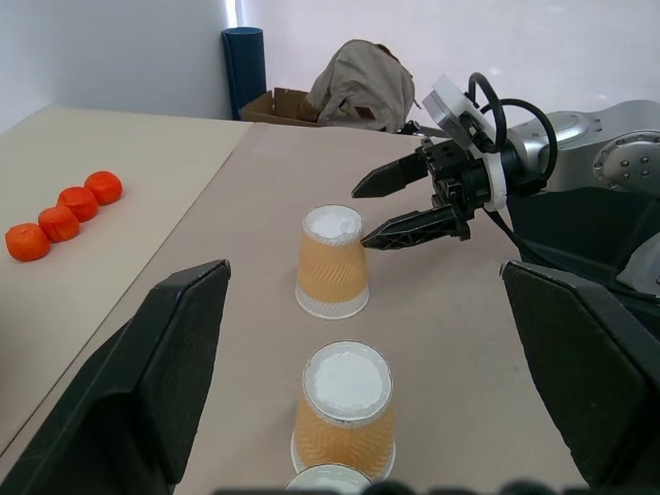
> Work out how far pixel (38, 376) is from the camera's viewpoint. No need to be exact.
32 cm
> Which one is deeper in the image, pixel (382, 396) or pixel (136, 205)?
pixel (136, 205)
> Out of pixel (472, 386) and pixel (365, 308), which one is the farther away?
pixel (365, 308)
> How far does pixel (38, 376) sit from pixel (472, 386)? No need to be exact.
35 cm
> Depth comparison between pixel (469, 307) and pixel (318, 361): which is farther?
pixel (469, 307)
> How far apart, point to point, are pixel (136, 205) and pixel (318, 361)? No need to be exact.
37 cm
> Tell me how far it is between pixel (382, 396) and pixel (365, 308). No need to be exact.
16 cm
